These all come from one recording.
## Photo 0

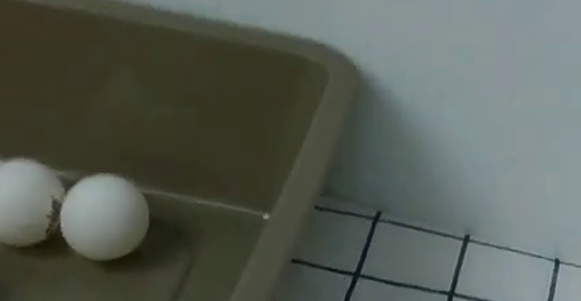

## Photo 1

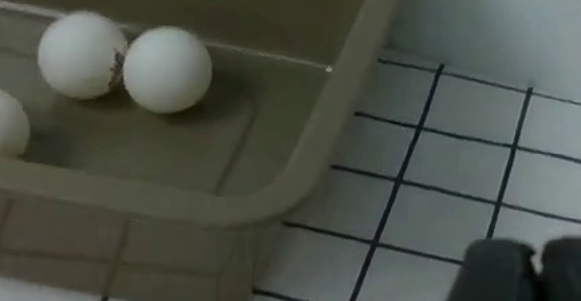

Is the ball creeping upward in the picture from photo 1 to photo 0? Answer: no
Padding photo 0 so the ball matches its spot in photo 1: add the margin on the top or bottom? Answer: bottom
